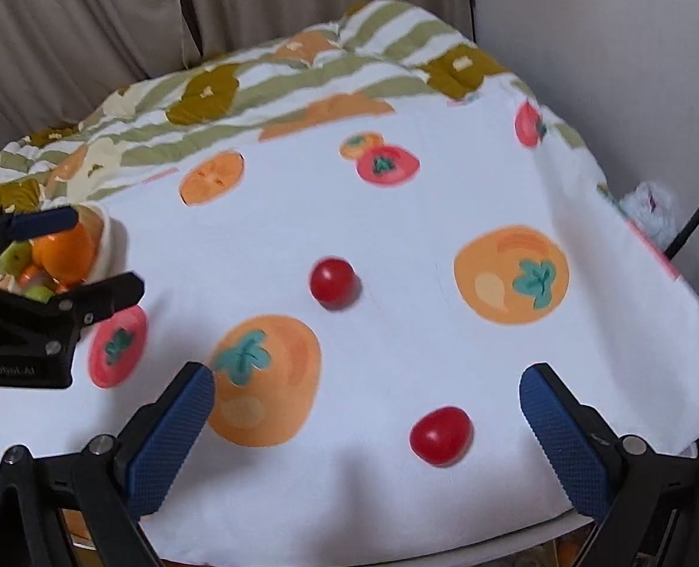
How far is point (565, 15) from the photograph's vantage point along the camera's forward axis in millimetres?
602

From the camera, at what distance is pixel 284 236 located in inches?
12.10

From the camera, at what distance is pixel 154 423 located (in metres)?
0.076

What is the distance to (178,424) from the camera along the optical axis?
8.5 centimetres

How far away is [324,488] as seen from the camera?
0.191 meters

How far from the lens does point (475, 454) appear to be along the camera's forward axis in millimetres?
185

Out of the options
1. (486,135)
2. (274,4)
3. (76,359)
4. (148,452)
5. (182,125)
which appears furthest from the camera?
(274,4)

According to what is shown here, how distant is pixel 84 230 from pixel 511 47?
1.257 metres

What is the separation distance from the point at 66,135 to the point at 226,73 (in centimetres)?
90.0

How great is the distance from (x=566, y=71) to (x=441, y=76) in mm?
370

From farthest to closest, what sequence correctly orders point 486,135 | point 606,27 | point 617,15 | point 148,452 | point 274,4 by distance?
1. point 274,4
2. point 606,27
3. point 617,15
4. point 486,135
5. point 148,452

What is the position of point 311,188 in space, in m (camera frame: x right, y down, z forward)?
(-0.037, -0.090, 0.334)

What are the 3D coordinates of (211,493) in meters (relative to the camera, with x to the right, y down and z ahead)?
(-0.091, 0.138, 0.195)

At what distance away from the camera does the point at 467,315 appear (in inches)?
9.33

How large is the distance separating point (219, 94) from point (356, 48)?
0.431m

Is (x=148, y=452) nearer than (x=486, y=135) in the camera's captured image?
Yes

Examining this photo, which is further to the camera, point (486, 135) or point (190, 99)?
point (190, 99)

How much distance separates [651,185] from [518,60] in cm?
65.4

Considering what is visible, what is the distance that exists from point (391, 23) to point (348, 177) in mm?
837

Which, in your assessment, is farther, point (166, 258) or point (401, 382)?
point (166, 258)

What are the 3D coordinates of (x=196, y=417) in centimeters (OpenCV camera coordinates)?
(-4.6, 4.0, 9.6)

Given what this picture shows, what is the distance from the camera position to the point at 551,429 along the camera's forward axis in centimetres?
8.4

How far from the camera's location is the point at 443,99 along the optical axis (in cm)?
66.8
